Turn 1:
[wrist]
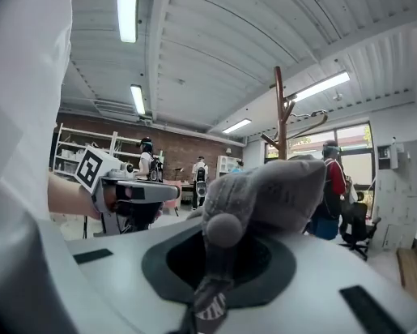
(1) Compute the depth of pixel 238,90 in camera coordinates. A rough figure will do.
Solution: Roughly 217 cm.
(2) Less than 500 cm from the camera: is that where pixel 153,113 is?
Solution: Yes.
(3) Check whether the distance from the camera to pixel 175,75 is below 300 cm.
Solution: Yes.
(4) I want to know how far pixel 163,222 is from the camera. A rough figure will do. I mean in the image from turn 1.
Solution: Roughly 254 cm.
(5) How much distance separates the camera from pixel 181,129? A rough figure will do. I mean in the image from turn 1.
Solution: Roughly 410 cm.
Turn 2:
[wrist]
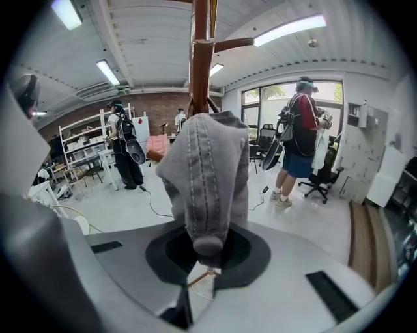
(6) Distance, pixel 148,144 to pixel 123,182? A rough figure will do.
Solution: Roughly 155 cm.
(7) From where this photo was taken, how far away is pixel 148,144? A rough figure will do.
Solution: Roughly 269 cm.
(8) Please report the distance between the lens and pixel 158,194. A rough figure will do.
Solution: Roughly 153 cm.
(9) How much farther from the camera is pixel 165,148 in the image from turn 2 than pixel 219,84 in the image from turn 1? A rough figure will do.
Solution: 75 cm.
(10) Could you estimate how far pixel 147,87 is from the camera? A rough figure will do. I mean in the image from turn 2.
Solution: Roughly 262 cm.
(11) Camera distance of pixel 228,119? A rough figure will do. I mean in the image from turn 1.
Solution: Roughly 316 cm.
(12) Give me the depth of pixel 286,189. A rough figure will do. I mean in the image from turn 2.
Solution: Roughly 108 cm.
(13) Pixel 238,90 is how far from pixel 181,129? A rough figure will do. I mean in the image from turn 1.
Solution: Roughly 250 cm.
